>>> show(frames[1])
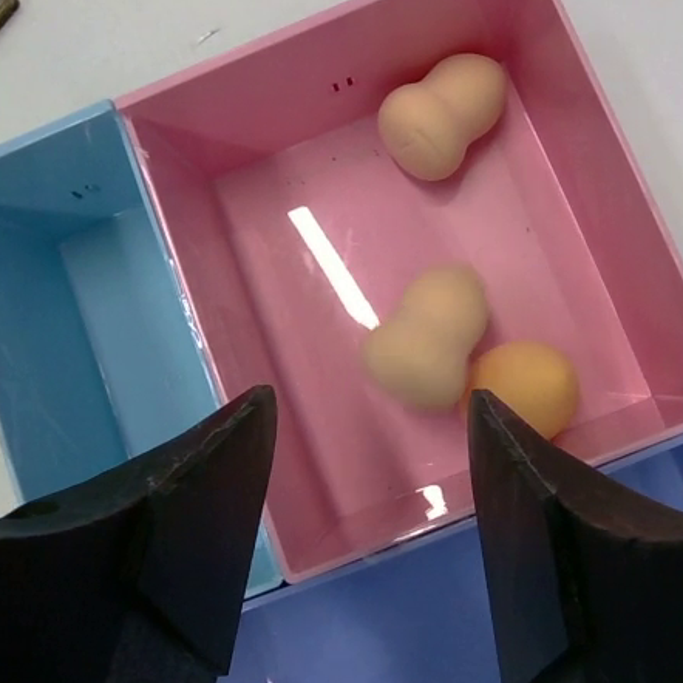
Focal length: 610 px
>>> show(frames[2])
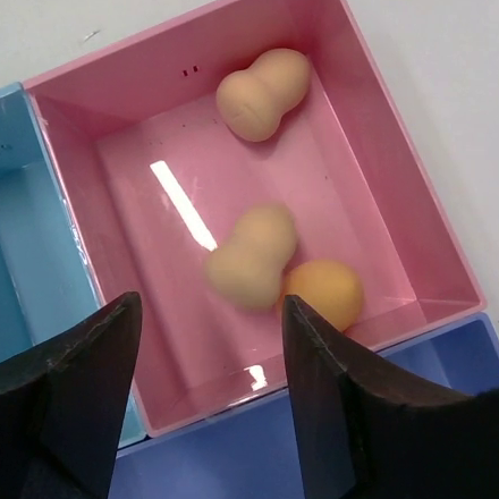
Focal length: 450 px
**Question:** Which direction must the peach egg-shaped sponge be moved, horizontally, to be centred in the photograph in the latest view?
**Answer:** Left

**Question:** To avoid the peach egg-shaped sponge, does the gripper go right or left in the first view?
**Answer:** Left

